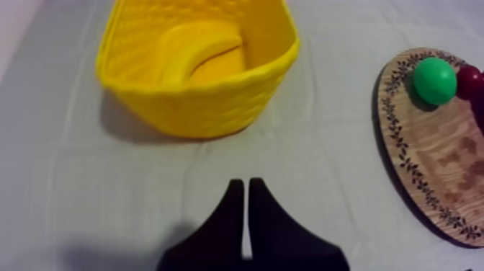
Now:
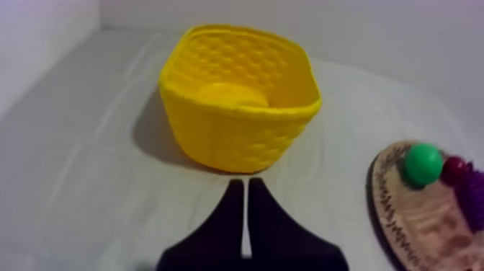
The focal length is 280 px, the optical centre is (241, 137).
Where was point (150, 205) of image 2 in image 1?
[137, 201]
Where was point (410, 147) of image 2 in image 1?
[416, 58]
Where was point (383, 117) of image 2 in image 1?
[380, 21]
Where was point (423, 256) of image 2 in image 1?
[442, 194]
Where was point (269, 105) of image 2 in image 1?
[243, 38]
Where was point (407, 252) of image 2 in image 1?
[425, 194]
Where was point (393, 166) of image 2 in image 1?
[400, 84]
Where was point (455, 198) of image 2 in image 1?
[473, 114]
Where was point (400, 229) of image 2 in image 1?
[415, 167]
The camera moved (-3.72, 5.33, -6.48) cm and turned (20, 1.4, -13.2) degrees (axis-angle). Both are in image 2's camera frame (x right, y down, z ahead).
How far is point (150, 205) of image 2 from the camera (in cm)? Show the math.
In image 1: (137, 201)
Lens distortion: too large to triangulate
Depth by eye ≈ 30.9 cm
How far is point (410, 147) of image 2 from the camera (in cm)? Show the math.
In image 1: (416, 58)
Lens distortion: too large to triangulate
Depth by eye ≈ 45.8 cm
